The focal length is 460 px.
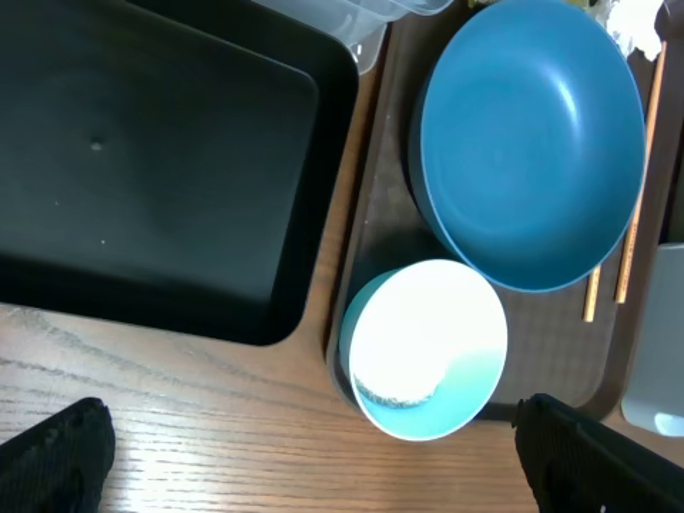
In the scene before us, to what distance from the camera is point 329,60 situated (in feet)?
0.927

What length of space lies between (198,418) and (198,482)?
1.70 inches

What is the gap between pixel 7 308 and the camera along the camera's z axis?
0.243m

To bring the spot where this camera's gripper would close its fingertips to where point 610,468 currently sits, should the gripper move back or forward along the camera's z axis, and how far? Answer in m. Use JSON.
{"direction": "back", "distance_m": 0.026}

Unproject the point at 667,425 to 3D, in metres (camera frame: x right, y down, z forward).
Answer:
(0.289, 0.150, 0.427)

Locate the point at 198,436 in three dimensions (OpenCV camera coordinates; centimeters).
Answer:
(-9.2, 11.6, 29.1)

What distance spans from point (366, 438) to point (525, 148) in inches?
10.03

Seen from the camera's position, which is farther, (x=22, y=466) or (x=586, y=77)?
(x=586, y=77)

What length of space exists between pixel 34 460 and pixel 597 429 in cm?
8.9

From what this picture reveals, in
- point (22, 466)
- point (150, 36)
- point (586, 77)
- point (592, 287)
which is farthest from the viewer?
point (592, 287)

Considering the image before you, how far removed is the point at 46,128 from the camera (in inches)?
9.66

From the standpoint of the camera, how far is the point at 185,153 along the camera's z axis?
0.276m

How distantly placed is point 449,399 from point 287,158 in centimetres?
20.2

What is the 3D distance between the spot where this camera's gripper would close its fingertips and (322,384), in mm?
235

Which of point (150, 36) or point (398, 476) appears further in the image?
point (398, 476)

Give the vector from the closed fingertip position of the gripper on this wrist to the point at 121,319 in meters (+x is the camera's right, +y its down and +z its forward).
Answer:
(-0.116, 0.002, 0.156)

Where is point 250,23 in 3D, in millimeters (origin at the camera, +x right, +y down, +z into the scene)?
(-54, -135, 264)

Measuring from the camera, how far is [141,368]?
0.274 meters

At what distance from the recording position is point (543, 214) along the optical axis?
381 mm

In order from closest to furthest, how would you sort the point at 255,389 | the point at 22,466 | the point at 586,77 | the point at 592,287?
the point at 22,466, the point at 255,389, the point at 586,77, the point at 592,287

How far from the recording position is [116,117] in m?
0.259

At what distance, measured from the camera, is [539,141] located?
0.381 meters

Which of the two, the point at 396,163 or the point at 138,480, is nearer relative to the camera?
the point at 138,480

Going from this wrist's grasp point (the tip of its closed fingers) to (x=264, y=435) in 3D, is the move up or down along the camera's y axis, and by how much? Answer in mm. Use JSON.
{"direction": "down", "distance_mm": 87}

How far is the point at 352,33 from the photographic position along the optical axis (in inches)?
11.62

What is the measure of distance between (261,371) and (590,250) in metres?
0.258

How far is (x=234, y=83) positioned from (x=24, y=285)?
17.1cm
